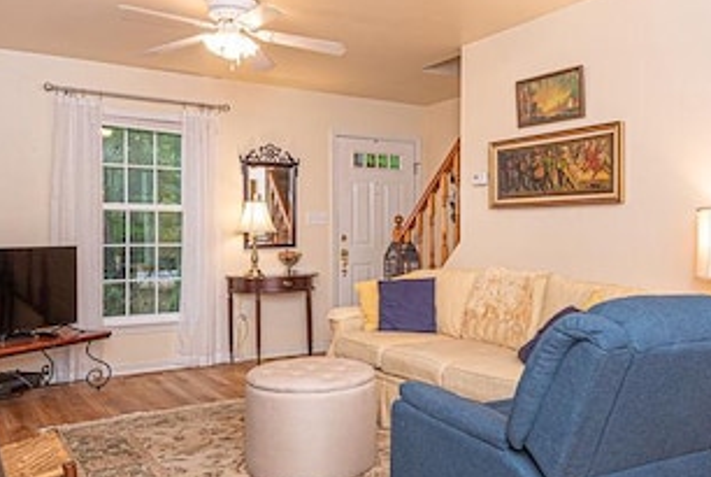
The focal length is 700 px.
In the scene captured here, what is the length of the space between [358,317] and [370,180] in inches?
103

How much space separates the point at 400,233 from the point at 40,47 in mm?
3144

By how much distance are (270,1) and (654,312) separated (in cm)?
311

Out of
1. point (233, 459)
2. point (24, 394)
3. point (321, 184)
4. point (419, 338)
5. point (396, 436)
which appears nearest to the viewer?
point (396, 436)

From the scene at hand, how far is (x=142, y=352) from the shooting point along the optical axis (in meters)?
5.92

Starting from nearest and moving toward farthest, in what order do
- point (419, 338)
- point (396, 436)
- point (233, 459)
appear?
point (396, 436), point (233, 459), point (419, 338)

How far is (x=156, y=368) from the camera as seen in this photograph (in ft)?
19.5

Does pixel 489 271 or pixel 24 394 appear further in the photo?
pixel 24 394

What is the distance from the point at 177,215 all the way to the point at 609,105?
12.3ft

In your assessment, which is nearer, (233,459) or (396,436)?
(396,436)

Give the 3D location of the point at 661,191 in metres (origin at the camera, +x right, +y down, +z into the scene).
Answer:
(1.63, -0.25, 3.57)

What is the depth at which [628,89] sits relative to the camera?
375 cm

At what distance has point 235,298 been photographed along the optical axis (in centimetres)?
633

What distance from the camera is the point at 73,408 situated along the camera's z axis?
4765mm

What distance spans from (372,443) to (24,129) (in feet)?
12.3

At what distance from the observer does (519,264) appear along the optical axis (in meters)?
4.53

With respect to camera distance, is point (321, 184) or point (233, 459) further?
point (321, 184)

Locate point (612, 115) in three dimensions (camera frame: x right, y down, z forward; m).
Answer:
(1.46, -0.70, 3.85)

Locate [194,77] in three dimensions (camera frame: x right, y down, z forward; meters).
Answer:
(-1.34, -1.36, 6.11)

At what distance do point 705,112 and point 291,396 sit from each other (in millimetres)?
2420

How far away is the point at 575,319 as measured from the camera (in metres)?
1.70

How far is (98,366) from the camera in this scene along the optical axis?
5.67m

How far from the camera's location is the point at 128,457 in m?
3.70
